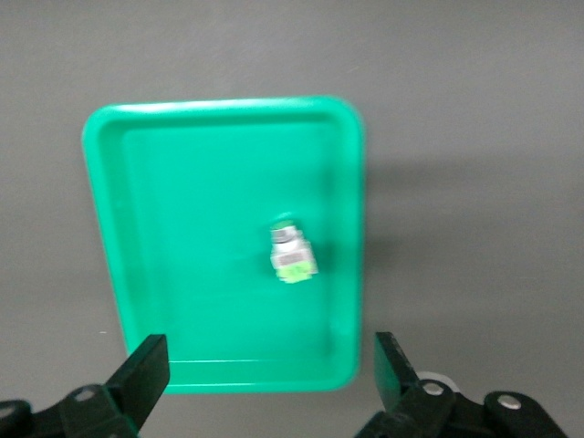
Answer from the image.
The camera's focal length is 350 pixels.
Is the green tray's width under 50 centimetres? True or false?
True.

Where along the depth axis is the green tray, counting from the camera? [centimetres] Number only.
37.0

